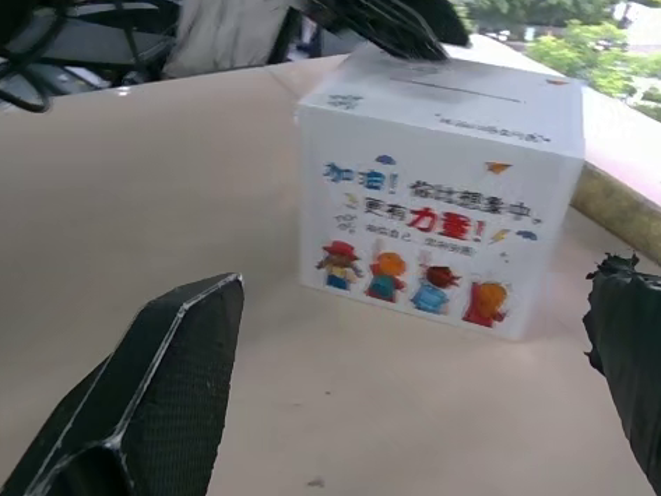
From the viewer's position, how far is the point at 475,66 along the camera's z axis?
0.377m

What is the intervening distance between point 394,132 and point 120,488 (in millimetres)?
276

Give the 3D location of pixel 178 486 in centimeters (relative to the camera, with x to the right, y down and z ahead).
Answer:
(-2.0, 3.1, 7.2)

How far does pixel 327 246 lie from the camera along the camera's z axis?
368 millimetres

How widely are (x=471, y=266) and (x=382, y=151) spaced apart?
0.090m

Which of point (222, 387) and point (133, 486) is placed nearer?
point (133, 486)

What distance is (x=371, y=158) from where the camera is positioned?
1.069 feet

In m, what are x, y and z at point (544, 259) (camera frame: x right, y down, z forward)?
(0.126, 0.006, 0.314)

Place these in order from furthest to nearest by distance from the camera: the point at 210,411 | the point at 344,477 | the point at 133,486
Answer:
1. the point at 344,477
2. the point at 210,411
3. the point at 133,486

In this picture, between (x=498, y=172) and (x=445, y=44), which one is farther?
(x=445, y=44)

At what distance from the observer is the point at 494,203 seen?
309 millimetres

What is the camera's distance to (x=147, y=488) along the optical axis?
64 millimetres

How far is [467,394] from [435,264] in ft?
0.271

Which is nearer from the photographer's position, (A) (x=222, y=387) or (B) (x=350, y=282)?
(A) (x=222, y=387)

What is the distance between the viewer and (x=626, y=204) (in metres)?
0.423

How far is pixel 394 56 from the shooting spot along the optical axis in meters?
0.383

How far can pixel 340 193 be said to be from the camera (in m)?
0.345

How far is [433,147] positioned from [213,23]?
2.956ft

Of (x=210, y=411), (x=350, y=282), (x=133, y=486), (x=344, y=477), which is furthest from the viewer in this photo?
(x=350, y=282)

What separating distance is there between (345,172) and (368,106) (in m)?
0.042

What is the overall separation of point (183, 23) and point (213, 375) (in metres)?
1.124

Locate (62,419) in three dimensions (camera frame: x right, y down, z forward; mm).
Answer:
(-30, 19, 62)

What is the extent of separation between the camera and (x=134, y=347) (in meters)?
0.071
